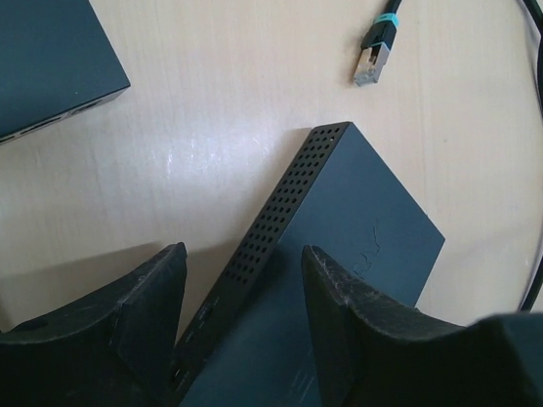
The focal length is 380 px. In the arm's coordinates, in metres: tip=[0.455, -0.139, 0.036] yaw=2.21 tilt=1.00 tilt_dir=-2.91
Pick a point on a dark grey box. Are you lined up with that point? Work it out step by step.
Dark grey box: at (31, 61)
Going straight down, the gripper lands at: (217, 247)
Gap right in the image ≈ -0.072 m
Gap up in the image ≈ 0.059 m
Image right, in the arm's axes = (cos(yaw), sin(yaw)) = (cos(2.21), sin(2.21)) = (-0.597, 0.803)
Image up, in the arm's axes = (-sin(yaw), cos(yaw)) = (-0.803, -0.597)
Move = gap right * image right + gap up * image up = -0.072 * (-0.597, 0.803) + 0.059 * (-0.803, -0.597) = (-0.004, -0.093) m
Goal = tip + move = (0.455, -0.139) + (-0.004, -0.093) = (0.451, -0.232) m
Length of the move = sqrt((-0.004)^2 + (-0.093)^2) = 0.093 m
Lined up (within 0.02 m)? 0.093 >= 0.02, so no
